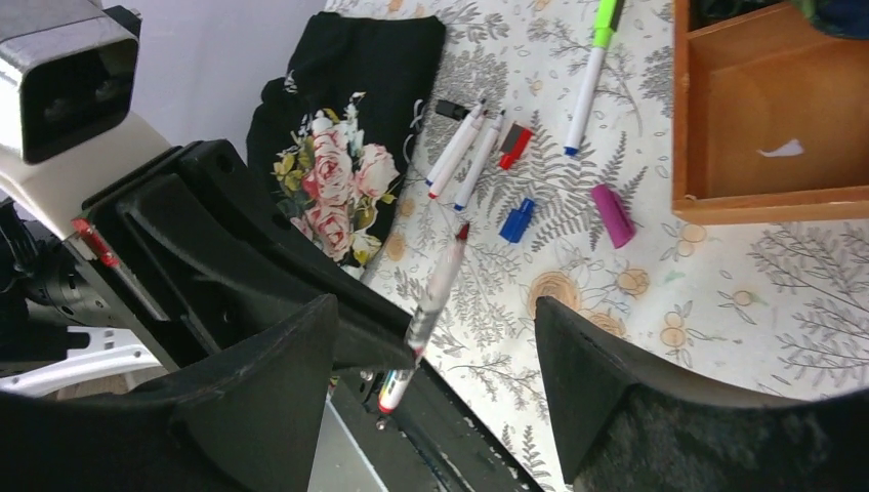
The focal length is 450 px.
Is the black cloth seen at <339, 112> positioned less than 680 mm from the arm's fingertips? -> yes
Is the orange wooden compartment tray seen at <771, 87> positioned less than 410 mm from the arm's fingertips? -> yes
